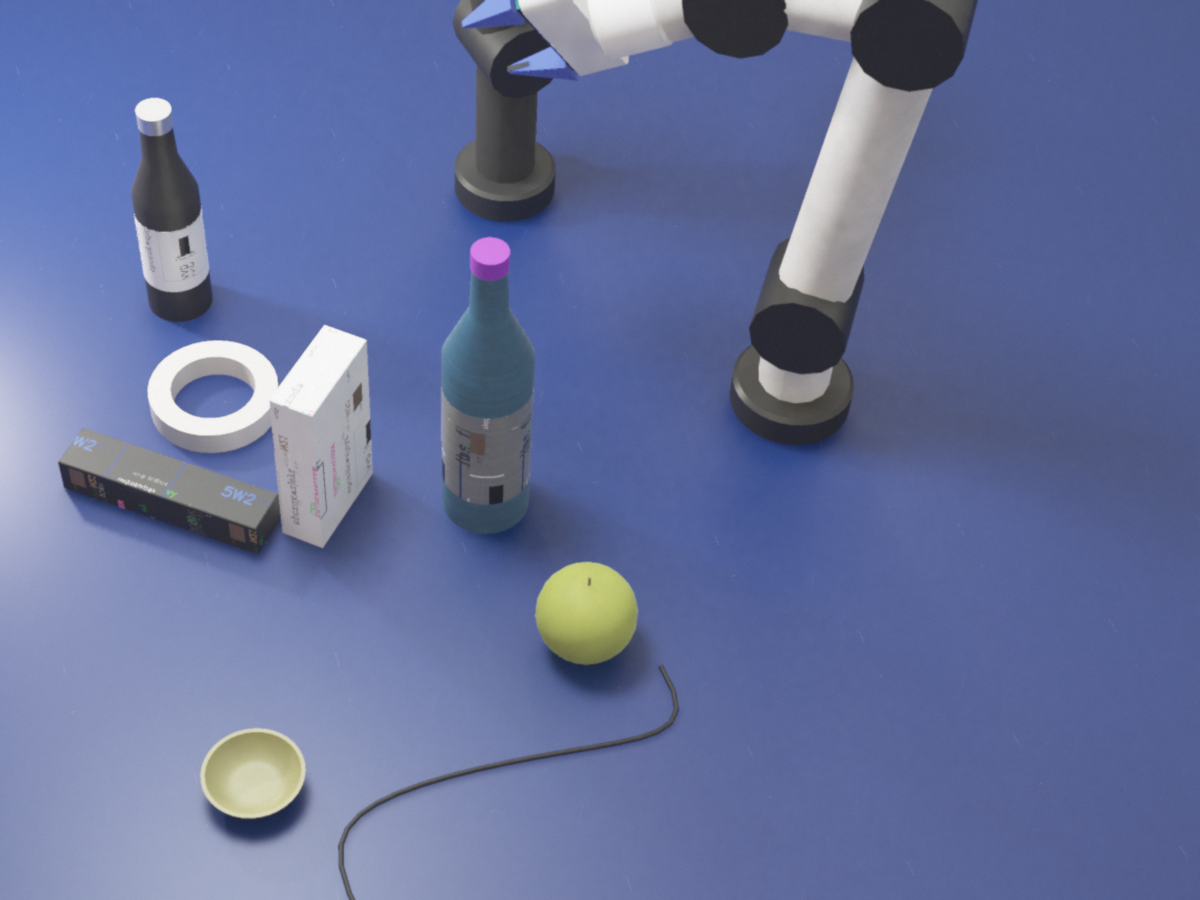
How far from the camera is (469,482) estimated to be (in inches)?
66.68

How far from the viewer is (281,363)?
1861 mm

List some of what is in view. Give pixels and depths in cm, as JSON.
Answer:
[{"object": "box", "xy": [170, 490], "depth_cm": 170.9}]

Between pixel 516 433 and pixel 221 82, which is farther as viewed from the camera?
pixel 221 82

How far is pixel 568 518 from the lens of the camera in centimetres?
175.9

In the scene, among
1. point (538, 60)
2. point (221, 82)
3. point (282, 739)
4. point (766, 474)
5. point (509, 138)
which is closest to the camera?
point (282, 739)

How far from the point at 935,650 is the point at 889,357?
13.32 inches

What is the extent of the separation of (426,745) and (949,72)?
2.165 ft

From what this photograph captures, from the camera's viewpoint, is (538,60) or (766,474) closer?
(538,60)

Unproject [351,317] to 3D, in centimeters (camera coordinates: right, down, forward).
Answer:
(-23.5, -12.6, 190.4)

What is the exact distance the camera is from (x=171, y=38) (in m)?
2.161

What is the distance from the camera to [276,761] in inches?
62.03

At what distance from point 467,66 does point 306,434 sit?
68.1cm

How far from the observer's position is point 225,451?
1.787m

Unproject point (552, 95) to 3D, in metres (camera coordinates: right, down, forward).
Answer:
(-0.050, -0.377, 2.134)

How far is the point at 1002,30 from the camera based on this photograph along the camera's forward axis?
2.252 m

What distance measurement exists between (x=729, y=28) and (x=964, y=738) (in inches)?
23.61

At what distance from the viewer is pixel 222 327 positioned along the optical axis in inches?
74.27
